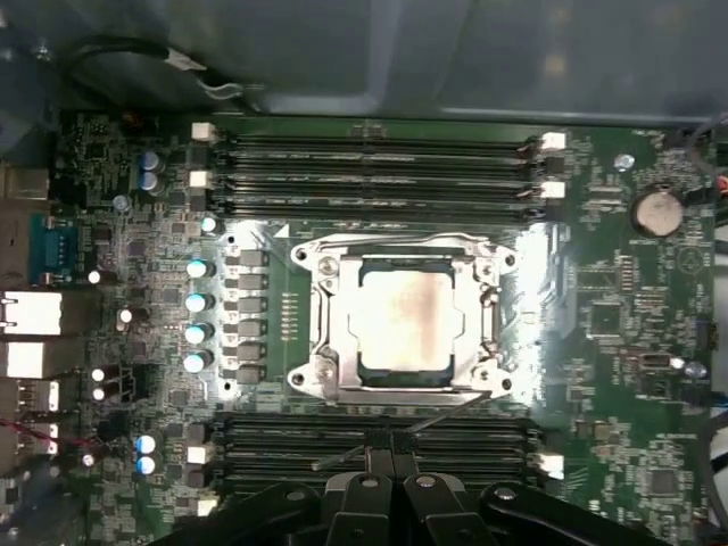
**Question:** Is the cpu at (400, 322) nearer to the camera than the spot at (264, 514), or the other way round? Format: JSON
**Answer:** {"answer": "spot at (264, 514)"}

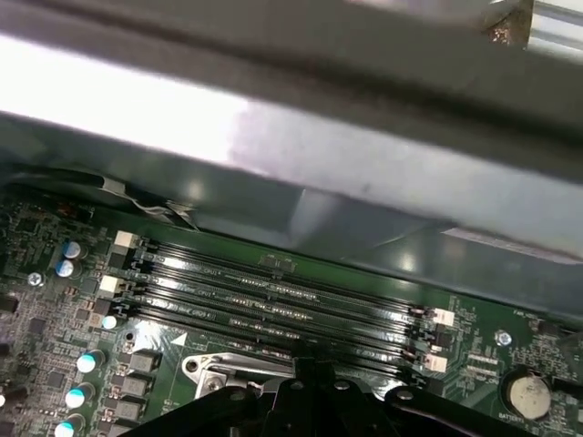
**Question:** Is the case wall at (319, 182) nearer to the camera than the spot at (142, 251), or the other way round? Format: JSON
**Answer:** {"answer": "case wall at (319, 182)"}

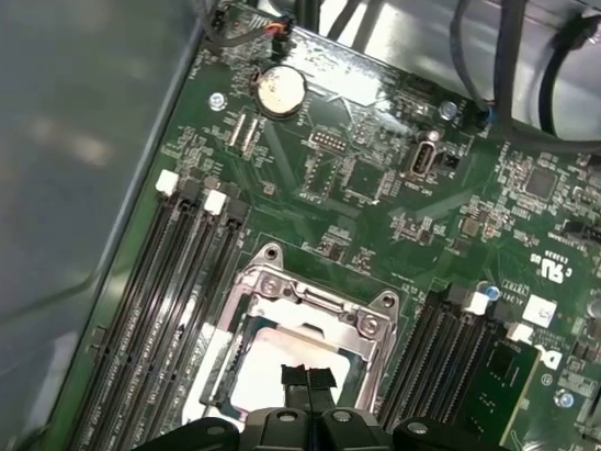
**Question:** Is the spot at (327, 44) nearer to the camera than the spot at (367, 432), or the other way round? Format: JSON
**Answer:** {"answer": "spot at (367, 432)"}

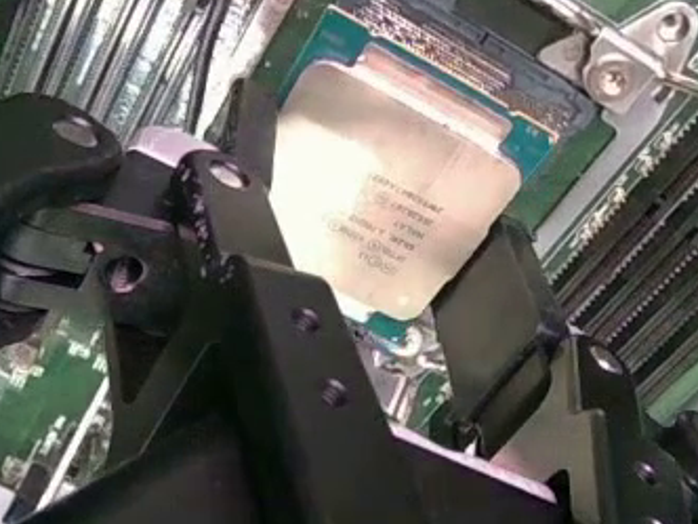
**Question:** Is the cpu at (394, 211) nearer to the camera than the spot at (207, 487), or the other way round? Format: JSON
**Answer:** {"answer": "spot at (207, 487)"}

